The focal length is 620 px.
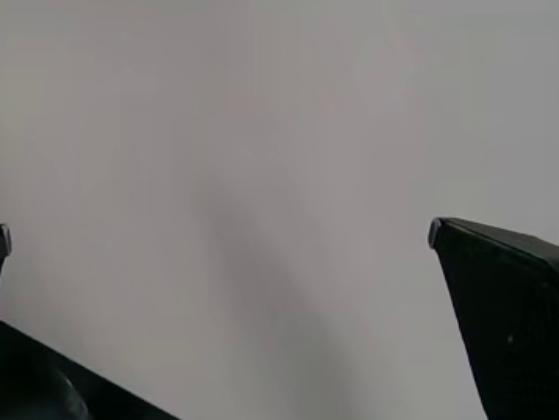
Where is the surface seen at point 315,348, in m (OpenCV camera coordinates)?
(0.009, 0.036, 0.163)

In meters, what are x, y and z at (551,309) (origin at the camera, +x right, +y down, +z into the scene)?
(0.031, 0.011, 0.074)

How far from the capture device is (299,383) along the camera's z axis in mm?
161

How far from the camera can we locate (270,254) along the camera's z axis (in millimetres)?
170

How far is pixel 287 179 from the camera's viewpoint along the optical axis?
0.581 feet

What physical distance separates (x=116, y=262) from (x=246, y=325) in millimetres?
40

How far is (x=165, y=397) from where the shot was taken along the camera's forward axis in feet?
0.53

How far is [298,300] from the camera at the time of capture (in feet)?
0.55

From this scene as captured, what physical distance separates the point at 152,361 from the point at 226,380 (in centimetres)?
2.0

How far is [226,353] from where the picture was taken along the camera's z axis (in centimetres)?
16.4

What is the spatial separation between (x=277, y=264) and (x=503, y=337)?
0.09m

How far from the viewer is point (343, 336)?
16.3 cm

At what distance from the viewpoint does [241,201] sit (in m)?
0.17

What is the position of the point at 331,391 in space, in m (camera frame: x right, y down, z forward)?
(0.012, 0.045, 0.159)

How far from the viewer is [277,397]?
0.526 feet

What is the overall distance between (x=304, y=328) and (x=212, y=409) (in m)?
0.03

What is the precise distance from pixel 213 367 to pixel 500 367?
0.09 m
